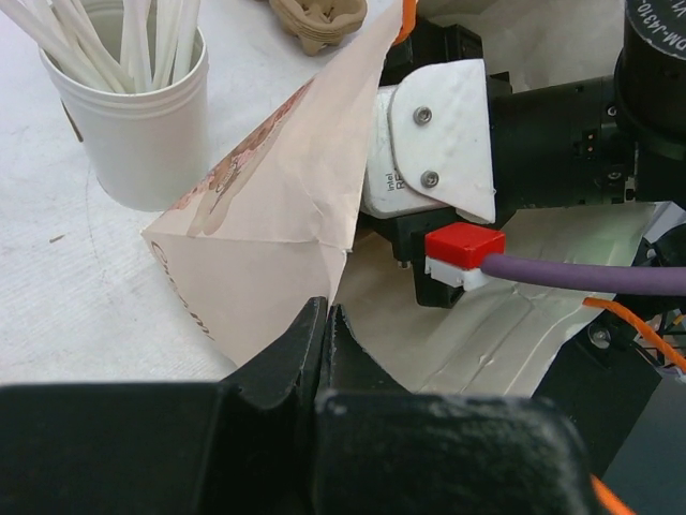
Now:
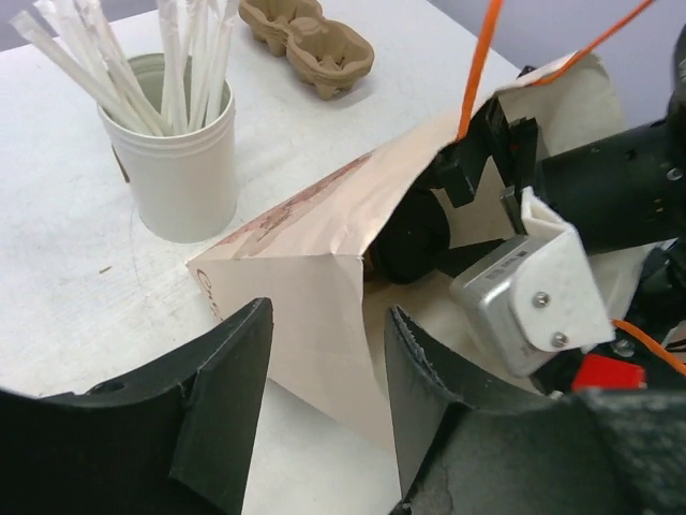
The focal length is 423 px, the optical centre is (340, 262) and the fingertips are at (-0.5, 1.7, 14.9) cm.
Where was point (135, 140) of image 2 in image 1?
[88, 95]
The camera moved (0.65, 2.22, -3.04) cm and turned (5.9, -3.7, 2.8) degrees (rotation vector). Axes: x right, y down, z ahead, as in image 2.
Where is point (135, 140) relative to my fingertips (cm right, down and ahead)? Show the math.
In image 1: (88, 95)
Lens distortion: small
With the camera's turn undone = (88, 95) rotated by (-5.9, 3.7, -2.8) degrees = (125, 159)
Parallax in y = 159 − 140 = 19 px
Pixels from centre = 159 − 262 = -103 px
Depth = (focal length × move down − pixels from centre × move ahead) / parallax = (423 × 2.22 − (-103) × (-3.04)) / 19 = (939.06 − 313.12) / 19 = 625.94 / 19 = 32.9 cm
Right of the camera ≈ -16.1 cm
Down from the camera ≈ -9.6 cm
Offset = (right, down, depth) − fingertips = (-16.1, -9.6, 32.9) − (-0.5, 1.7, 14.9) = (-15.6, -11.3, 18.0) cm
Would closing now pinch that exact spot? no
